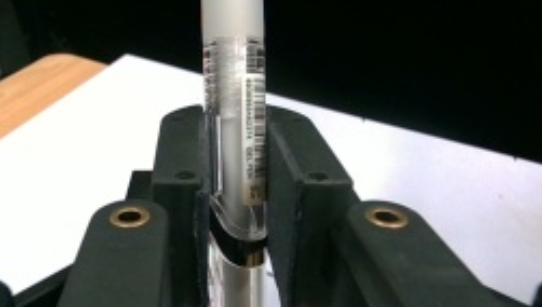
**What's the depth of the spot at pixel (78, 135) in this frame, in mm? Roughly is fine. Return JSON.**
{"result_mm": 368}

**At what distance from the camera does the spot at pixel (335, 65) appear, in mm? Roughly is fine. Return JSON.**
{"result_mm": 730}

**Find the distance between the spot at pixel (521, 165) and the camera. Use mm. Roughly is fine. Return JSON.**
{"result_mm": 424}

